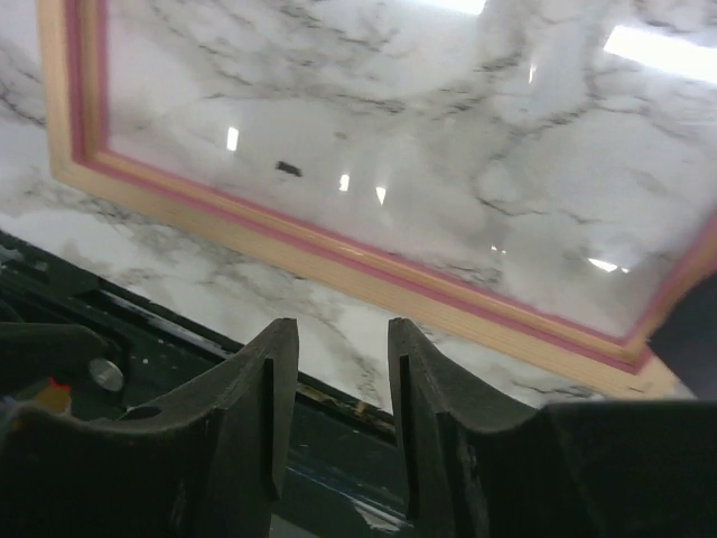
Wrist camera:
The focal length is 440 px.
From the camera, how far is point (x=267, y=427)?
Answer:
About 99 mm
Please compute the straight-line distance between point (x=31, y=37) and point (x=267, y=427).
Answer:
About 257 mm
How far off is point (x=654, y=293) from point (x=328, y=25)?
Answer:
About 192 mm
